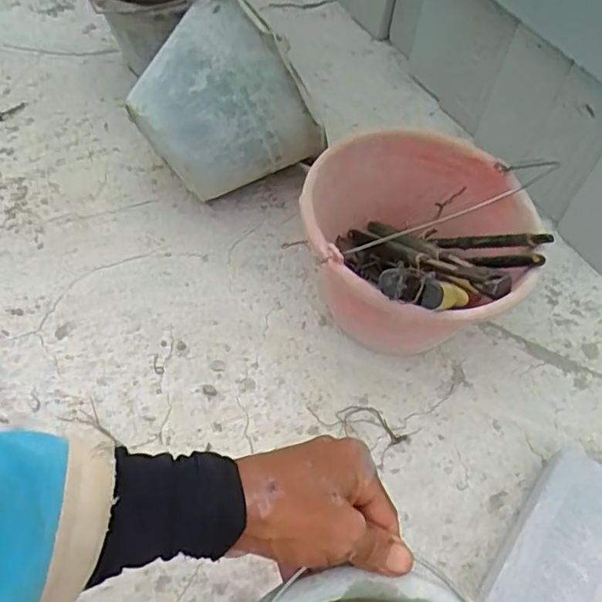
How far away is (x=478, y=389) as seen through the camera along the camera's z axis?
0.652 meters

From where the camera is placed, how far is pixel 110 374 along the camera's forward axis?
629mm

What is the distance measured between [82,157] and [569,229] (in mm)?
687

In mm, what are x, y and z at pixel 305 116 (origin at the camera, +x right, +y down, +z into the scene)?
(5, -222, 695)

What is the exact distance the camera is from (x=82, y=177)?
81.2 cm

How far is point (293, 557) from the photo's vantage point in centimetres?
29.9

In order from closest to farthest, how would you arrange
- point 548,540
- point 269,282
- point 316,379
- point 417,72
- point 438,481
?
1. point 548,540
2. point 438,481
3. point 316,379
4. point 269,282
5. point 417,72

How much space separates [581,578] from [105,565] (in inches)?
16.08

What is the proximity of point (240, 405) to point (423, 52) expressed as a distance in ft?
2.420

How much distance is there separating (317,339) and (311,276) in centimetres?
9.6

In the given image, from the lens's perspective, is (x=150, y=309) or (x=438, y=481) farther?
(x=150, y=309)

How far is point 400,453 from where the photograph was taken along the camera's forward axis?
0.602 m

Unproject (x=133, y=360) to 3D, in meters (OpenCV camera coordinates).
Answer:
(-0.186, 0.066, 0.642)

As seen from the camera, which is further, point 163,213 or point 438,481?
point 163,213

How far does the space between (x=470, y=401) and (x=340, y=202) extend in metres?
0.269

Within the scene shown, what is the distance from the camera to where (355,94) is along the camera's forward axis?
0.991 metres

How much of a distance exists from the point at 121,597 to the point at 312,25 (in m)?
1.038

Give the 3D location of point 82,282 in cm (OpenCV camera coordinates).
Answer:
(-26.3, -2.3, 69.8)

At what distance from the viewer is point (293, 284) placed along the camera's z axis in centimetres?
72.7

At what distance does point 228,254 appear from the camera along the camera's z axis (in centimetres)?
74.2

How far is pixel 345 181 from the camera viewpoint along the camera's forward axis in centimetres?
67.2

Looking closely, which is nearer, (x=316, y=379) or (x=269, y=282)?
(x=316, y=379)

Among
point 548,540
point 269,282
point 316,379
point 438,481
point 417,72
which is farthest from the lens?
point 417,72
